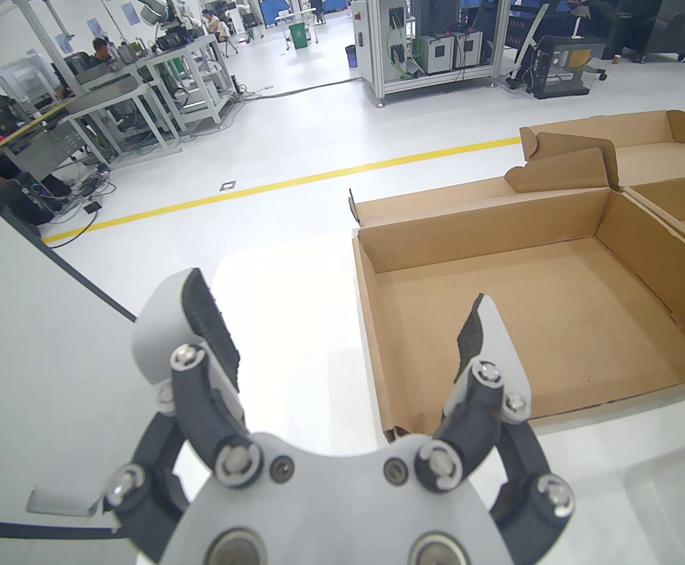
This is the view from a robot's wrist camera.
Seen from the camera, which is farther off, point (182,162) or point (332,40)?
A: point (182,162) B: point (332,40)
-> B: point (332,40)
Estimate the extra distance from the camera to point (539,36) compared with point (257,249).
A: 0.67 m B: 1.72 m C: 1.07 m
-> B: 1.72 m
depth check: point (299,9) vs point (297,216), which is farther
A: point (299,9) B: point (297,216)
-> A: point (299,9)
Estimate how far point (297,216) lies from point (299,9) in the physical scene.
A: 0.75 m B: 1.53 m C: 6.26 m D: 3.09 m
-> C: 6.26 m
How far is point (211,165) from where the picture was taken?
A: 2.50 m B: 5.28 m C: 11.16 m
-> A: 2.50 m
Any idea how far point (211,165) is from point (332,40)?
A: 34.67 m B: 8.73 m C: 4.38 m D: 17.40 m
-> C: 4.38 m
